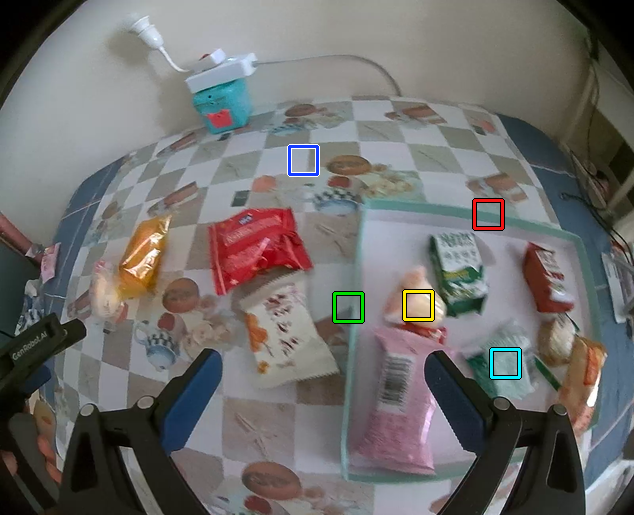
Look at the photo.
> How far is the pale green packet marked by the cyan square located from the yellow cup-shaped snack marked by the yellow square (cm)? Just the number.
8.9
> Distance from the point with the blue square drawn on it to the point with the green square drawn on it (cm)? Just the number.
19.5
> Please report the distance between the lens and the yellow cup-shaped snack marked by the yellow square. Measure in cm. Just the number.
16.1
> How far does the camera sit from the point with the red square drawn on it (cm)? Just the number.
19.4
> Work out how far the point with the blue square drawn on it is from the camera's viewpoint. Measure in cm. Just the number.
28.1
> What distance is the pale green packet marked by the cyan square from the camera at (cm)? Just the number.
13.9
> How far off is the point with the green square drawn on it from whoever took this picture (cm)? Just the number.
20.4
